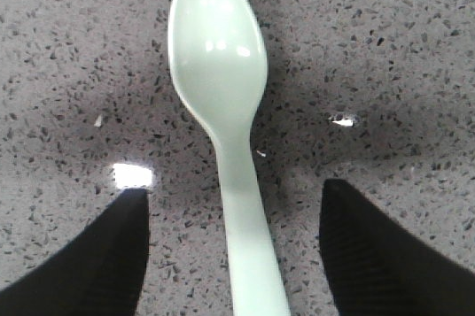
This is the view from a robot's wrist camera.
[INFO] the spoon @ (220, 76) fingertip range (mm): 54
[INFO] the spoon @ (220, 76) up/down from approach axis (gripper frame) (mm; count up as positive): 23
